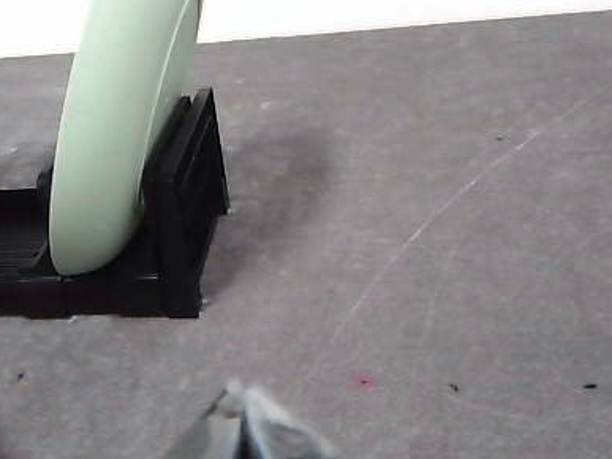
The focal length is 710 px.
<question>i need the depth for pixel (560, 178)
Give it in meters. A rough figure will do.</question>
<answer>roughly 0.45 meters</answer>
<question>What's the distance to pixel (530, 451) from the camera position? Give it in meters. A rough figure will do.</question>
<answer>roughly 0.27 meters</answer>
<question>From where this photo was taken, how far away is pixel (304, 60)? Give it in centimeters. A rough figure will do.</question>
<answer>roughly 68 centimeters</answer>
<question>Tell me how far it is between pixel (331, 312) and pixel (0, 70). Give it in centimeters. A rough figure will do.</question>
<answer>roughly 55 centimeters</answer>
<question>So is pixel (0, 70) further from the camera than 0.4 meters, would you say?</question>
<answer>yep</answer>
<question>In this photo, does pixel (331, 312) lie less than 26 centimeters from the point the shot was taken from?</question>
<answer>nope</answer>
